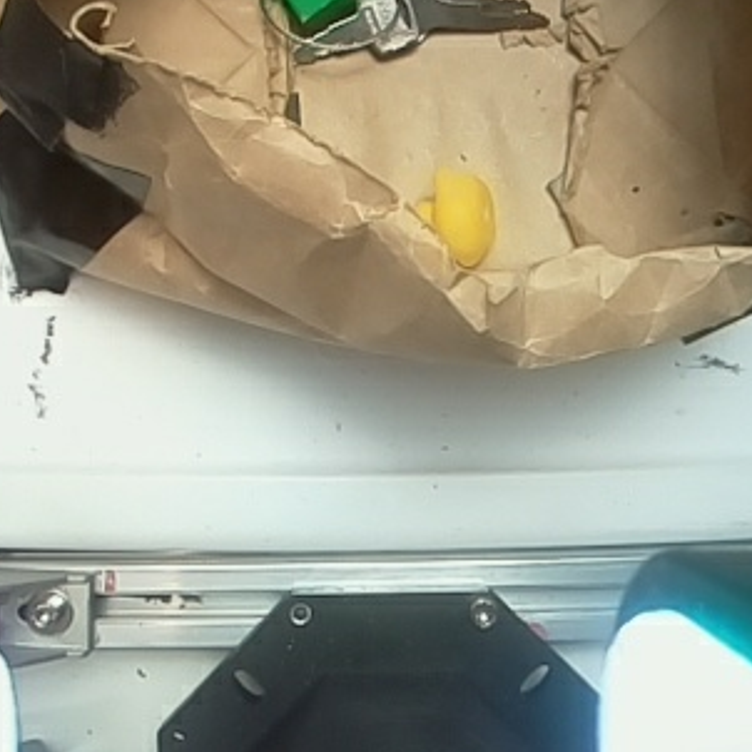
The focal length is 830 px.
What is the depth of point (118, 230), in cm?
24.2
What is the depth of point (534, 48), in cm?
29.9
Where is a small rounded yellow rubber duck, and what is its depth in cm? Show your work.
Position in the image: (456, 212)
Edges: (436, 179), (490, 247)
Size in pixels = √((490 - 436)² + (247 - 179)²) = 87 px
Real size ≈ 3.0 cm
Depth = focal length × real size / size in pixels = 830 × 3.0 / 87 = 28.6 cm
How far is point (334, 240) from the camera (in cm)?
17.8
